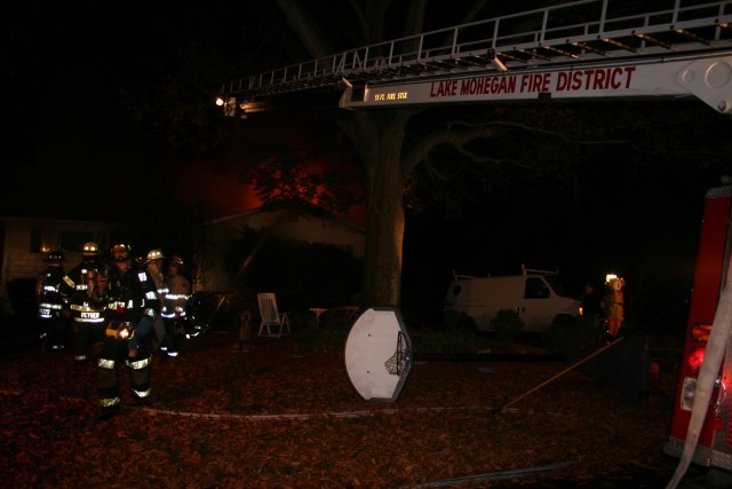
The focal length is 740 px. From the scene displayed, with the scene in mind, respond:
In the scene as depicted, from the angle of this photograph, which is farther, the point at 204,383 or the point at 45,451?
the point at 204,383

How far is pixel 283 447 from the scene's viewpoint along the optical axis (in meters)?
7.30

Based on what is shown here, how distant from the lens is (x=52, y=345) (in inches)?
494

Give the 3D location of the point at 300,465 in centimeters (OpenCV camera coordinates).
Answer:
(-60, 202, 677)

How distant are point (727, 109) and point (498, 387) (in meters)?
6.13

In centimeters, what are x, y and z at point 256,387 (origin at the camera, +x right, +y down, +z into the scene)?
(-149, 194, 1008)

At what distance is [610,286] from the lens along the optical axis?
15.9 meters

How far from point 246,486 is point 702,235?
4.20 m

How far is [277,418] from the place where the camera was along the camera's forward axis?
8312mm

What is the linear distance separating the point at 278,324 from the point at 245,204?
36.2 feet

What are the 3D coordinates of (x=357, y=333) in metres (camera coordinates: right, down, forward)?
(-0.10, 1.09, 9.06)

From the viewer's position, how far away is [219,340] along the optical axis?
15.2 meters

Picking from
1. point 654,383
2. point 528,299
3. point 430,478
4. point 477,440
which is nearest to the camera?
point 430,478

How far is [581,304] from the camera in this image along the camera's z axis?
66.7ft

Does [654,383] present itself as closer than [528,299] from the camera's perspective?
Yes

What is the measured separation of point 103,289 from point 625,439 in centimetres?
638

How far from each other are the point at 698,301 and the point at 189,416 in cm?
534

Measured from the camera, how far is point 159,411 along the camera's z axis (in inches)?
324

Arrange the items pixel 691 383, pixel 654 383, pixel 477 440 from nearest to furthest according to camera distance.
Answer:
pixel 691 383
pixel 477 440
pixel 654 383

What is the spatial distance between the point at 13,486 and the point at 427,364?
7.97 m

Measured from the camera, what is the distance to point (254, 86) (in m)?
13.7

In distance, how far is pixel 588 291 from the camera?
62.5 feet

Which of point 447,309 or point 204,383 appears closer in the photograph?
point 204,383
